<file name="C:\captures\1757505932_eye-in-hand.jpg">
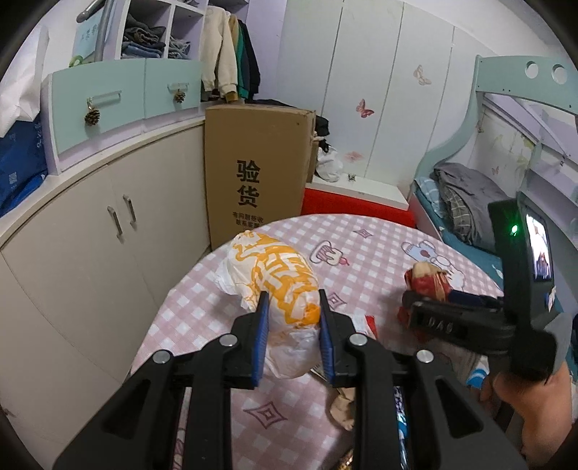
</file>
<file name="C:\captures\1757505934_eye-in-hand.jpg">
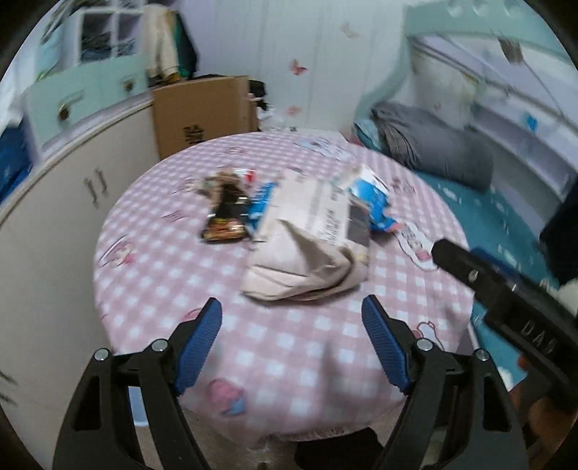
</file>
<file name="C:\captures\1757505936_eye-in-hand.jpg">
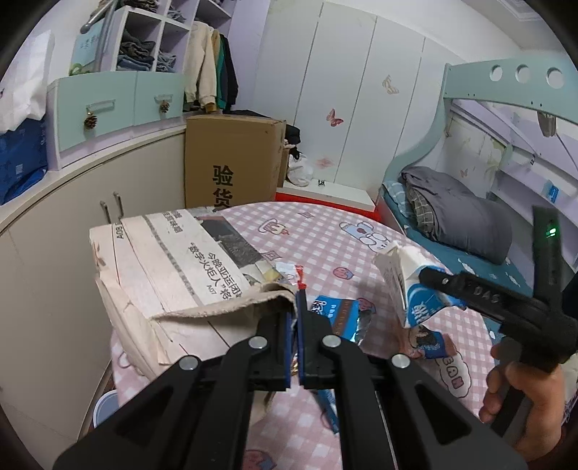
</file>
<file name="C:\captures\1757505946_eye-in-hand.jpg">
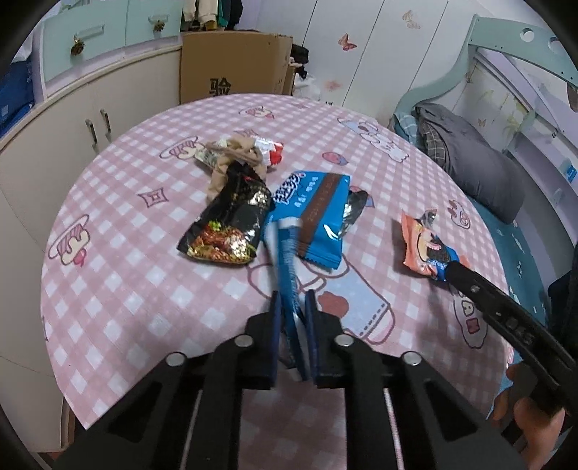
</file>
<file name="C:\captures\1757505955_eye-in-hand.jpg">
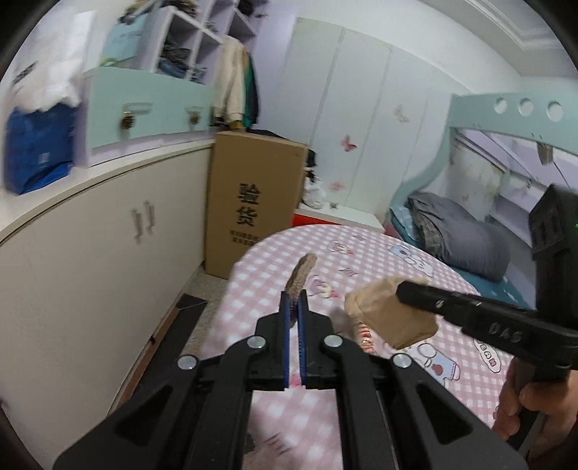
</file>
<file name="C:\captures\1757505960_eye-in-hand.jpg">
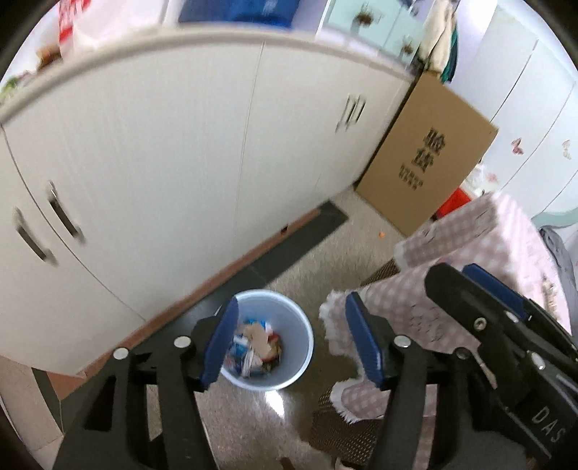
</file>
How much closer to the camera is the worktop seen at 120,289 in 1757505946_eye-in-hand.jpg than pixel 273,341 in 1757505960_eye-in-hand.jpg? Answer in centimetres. 56.6 centimeters
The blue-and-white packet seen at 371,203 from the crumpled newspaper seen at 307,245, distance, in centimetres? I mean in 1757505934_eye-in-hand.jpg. 12.4 centimeters
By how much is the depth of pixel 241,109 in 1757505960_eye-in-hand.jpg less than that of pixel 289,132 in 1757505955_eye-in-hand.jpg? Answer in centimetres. 121.2 centimeters
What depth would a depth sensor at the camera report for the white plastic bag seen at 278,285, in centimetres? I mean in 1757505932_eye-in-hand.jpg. 11.7 centimeters
